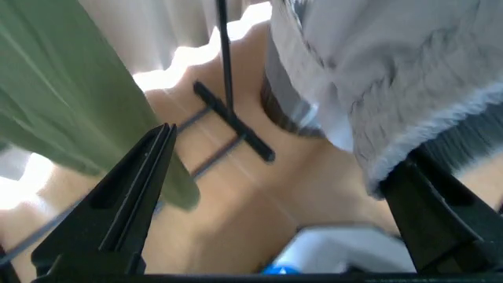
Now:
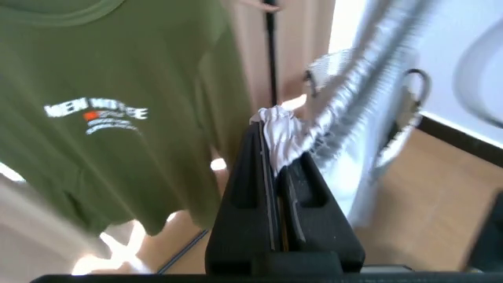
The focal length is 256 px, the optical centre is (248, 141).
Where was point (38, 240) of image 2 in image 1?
out of view
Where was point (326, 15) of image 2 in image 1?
out of view
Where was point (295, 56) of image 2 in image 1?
out of view
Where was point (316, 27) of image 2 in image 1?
out of view
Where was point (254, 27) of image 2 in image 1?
out of view
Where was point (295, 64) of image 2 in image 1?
out of view
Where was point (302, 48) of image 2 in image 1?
out of view
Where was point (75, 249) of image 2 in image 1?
out of view
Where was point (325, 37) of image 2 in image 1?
out of view
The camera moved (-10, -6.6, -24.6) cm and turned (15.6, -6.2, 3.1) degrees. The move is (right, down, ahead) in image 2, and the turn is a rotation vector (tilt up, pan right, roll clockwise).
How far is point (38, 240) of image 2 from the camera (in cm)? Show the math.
Same point in image 1: out of view, so can't triangulate
Depth ≈ 70.2 cm
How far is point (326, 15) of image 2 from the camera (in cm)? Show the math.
Same point in image 1: out of view, so can't triangulate
Depth ≈ 100.4 cm
